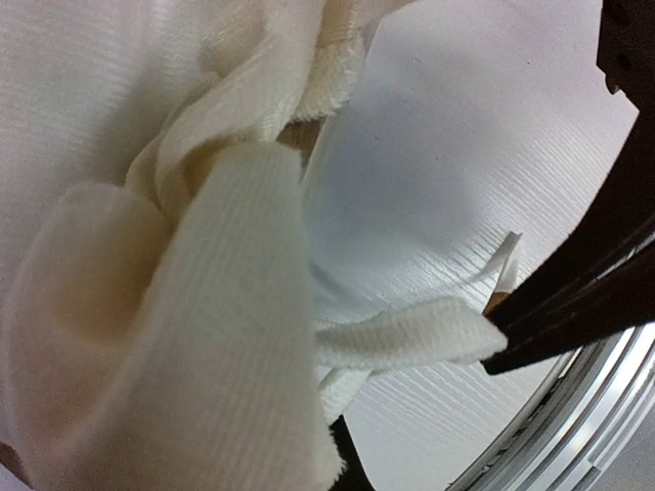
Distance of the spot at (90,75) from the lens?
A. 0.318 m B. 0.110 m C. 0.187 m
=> C. 0.187 m
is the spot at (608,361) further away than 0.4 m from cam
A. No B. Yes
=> A. No
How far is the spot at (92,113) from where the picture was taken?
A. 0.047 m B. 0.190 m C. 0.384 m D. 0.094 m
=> B. 0.190 m
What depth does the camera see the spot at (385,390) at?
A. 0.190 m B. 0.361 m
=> A. 0.190 m
